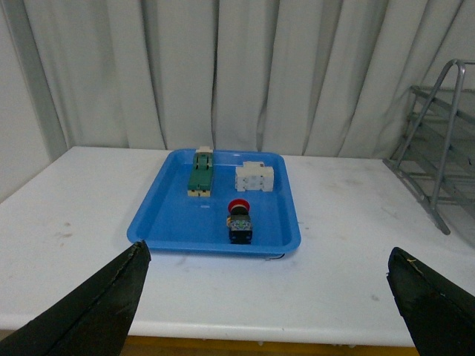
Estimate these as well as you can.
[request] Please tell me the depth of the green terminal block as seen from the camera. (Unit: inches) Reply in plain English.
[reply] From where the picture was taken, the green terminal block is about 23.6 in away.
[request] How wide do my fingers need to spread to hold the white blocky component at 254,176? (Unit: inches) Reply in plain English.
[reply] The span of the white blocky component at 254,176 from edge to edge is 3.0 in.
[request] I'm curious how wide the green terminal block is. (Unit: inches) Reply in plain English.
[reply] Side to side, the width of the green terminal block is about 1.7 in.
